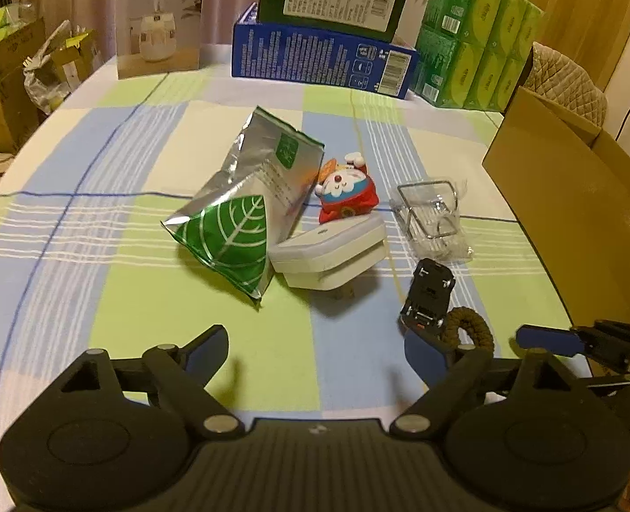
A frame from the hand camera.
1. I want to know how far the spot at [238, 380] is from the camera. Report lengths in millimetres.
That's 181 millimetres.
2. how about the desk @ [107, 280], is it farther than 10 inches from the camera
no
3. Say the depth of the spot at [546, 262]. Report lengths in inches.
Approximately 11.4 inches.
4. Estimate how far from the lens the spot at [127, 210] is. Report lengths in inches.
About 9.7 inches from the camera.
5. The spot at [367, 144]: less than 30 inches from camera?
yes
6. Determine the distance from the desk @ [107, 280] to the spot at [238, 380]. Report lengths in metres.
About 0.120 metres apart.
